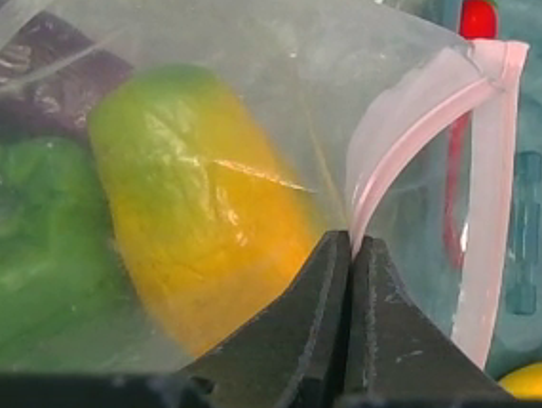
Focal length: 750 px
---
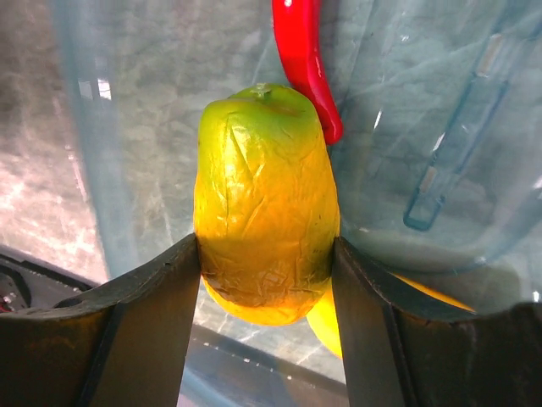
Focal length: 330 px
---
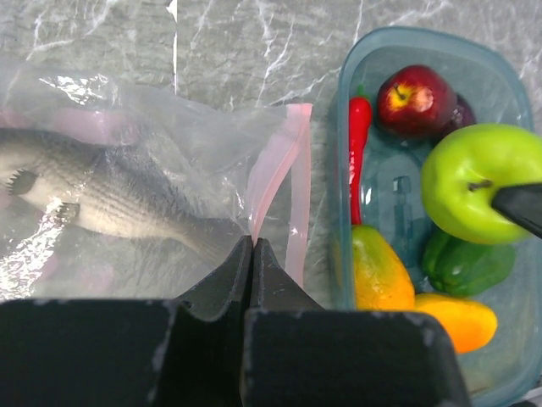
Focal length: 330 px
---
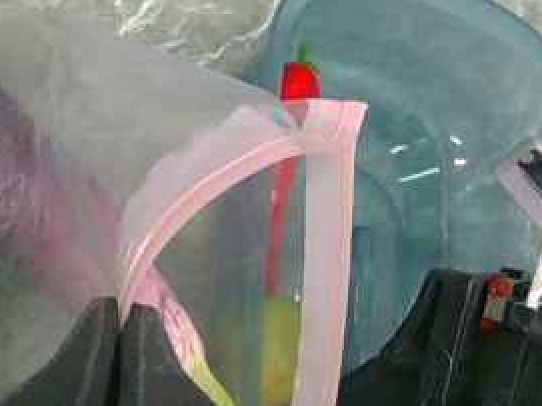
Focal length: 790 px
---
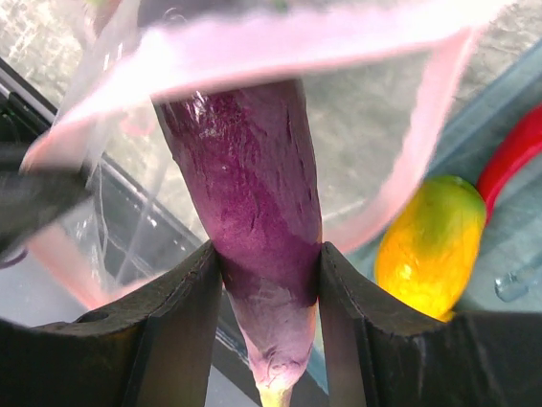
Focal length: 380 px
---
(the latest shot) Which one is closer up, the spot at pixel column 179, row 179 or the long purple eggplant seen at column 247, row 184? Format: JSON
{"estimate": "long purple eggplant seen at column 247, row 184"}
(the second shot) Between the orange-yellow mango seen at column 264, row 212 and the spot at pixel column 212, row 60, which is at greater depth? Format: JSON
{"estimate": "spot at pixel column 212, row 60"}
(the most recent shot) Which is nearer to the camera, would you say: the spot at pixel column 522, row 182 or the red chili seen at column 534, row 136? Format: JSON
{"estimate": "red chili seen at column 534, row 136"}
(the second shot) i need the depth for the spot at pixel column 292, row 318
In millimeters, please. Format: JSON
{"estimate_mm": 137}
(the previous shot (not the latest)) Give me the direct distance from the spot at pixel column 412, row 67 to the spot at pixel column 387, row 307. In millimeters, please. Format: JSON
{"estimate_mm": 160}
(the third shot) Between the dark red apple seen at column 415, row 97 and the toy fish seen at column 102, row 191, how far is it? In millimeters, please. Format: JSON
{"estimate_mm": 301}
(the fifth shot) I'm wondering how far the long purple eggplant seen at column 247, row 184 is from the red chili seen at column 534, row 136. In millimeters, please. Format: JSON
{"estimate_mm": 202}
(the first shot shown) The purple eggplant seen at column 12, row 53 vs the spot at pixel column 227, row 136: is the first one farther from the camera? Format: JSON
{"estimate": true}
